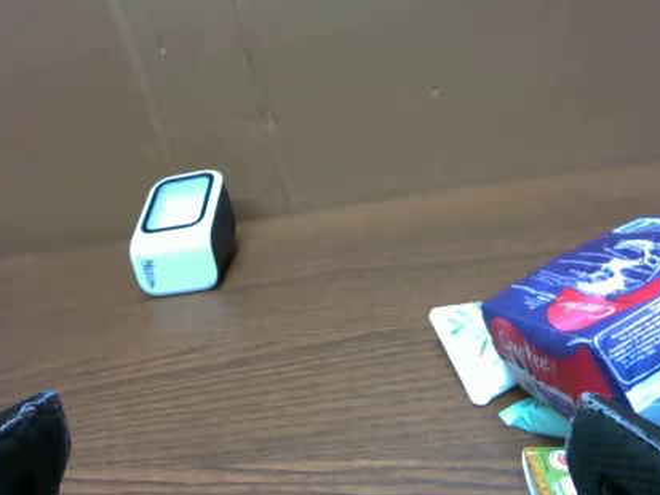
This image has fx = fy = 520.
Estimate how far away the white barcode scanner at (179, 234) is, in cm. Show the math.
Real size: about 11.3 cm
Endpoints: (131, 241), (235, 226)
Apparent size = sqrt((235 - 131)^2 + (241 - 226)^2) = 105 px
Distance from the camera = focal length * real size / apparent size = 520 * 11.3 / 105 = 56.0 cm
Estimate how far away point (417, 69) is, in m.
0.565
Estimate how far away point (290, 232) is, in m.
0.616
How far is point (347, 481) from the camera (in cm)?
29.5
